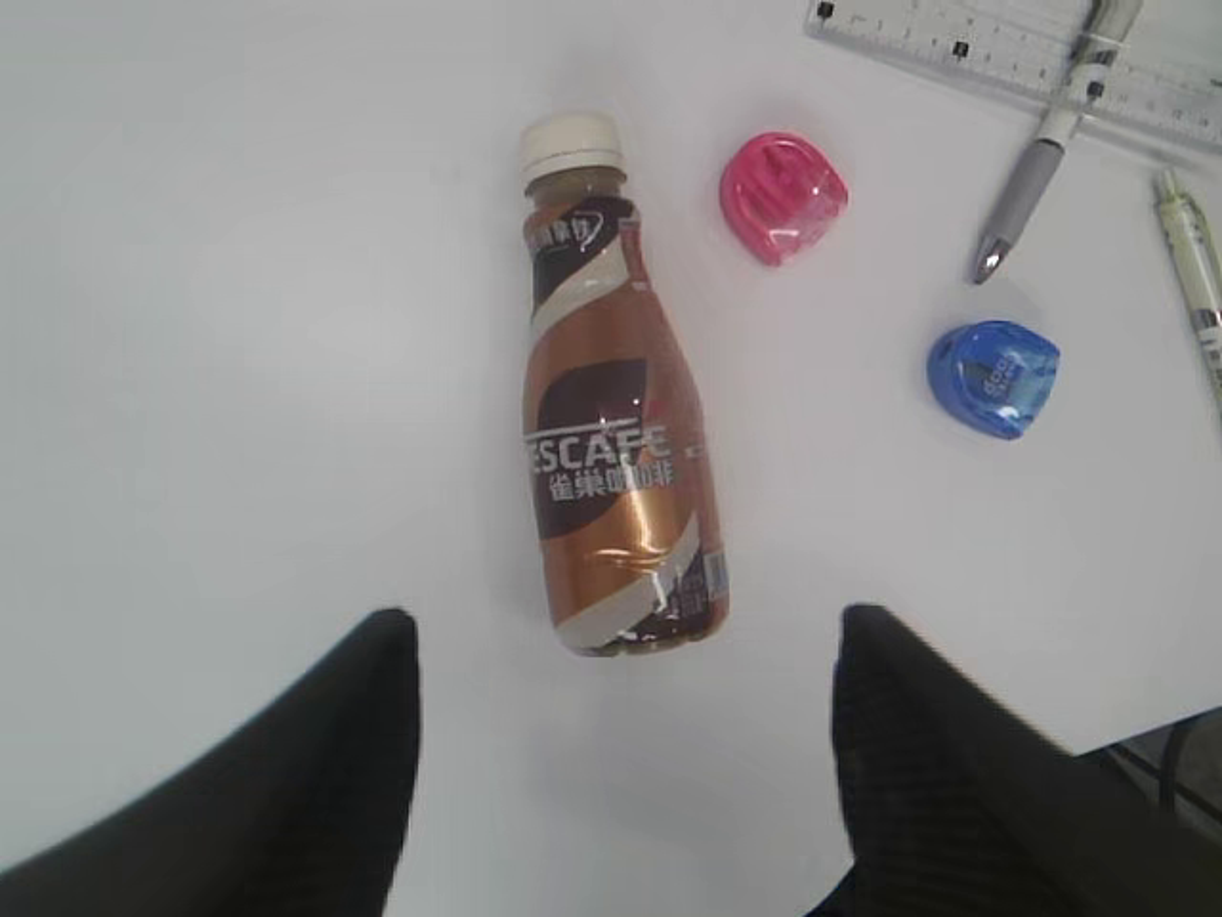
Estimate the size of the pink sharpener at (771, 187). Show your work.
True size ≈ 4.1 cm
Opposite edges: (737, 152), (820, 236)
Size in the image = √((820 - 737)² + (236 - 152)²) = 118 px
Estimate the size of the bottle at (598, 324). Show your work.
True size ≈ 16.3 cm
Opposite edges: (567, 116), (647, 651)
Size in the image = √((647 - 567)² + (651 - 116)²) = 541 px
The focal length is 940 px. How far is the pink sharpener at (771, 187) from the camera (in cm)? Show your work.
Depth = focal length · true size / size in the image = 940 · 4.1 / 118 = 32.7 cm
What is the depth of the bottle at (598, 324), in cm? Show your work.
Depth = focal length · true size / size in the image = 940 · 16.3 / 541 = 28.3 cm
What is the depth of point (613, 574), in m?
0.274
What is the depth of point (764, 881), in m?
0.336
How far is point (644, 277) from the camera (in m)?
0.294
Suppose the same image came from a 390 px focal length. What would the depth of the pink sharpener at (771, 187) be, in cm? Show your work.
Depth = focal length · true size / size in the image = 390 · 4.1 / 118 = 13.6 cm
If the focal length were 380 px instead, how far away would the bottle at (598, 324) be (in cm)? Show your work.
Depth = focal length · true size / size in the image = 380 · 16.3 / 541 = 11.4 cm
